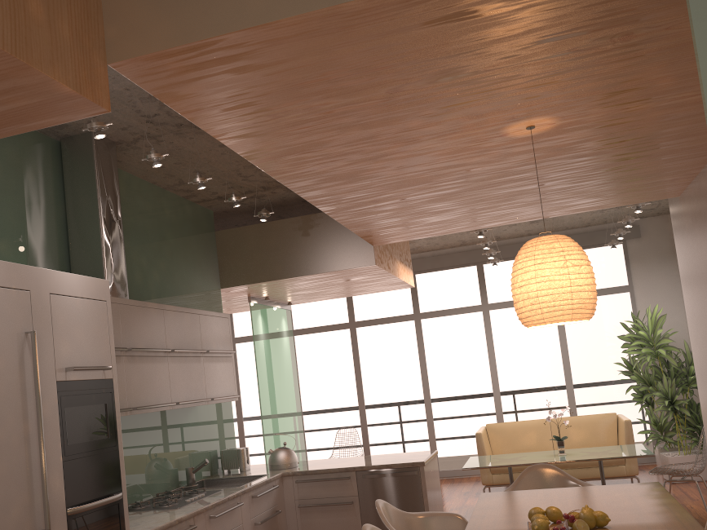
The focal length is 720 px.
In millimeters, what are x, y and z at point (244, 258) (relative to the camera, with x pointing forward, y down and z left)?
(6970, -57, 1061)

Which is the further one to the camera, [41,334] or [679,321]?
[679,321]

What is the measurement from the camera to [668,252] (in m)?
10.2

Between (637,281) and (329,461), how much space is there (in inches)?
233

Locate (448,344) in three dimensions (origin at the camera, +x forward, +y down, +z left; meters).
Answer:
(10.76, 1.19, -1.41)

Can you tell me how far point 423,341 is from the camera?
10.9 meters

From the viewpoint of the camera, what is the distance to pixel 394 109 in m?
3.35

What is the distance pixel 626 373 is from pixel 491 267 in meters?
2.45

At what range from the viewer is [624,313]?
10.2 metres

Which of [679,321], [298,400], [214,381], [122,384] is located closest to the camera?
[122,384]

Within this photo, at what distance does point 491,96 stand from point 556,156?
1251 millimetres

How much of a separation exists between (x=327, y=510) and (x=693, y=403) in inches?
205

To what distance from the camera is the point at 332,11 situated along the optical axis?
2411 mm

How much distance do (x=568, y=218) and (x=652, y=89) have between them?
6.39 meters

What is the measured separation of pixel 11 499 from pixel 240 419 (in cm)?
866

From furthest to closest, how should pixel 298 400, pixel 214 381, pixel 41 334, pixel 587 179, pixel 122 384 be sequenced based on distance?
1. pixel 298 400
2. pixel 214 381
3. pixel 587 179
4. pixel 122 384
5. pixel 41 334

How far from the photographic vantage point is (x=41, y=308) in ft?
10.8

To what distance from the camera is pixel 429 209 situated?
5456 mm

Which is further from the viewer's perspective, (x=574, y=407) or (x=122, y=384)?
(x=574, y=407)

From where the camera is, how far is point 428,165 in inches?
169

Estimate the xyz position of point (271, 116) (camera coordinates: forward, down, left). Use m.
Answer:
(3.24, -0.66, 0.36)

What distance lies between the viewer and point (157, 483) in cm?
530
